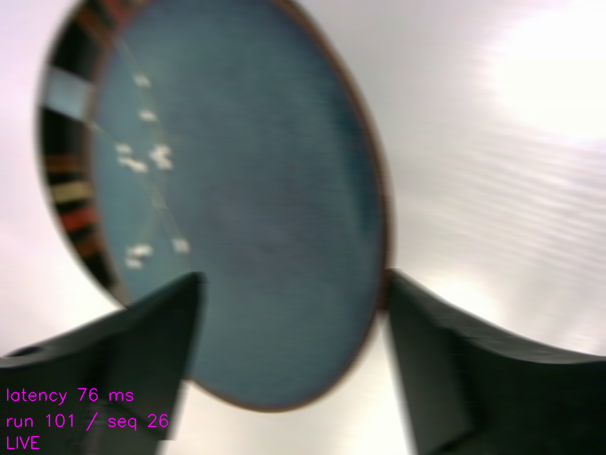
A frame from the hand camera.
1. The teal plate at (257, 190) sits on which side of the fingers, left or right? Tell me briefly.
left
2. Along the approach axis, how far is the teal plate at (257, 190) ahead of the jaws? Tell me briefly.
4.9 cm forward.
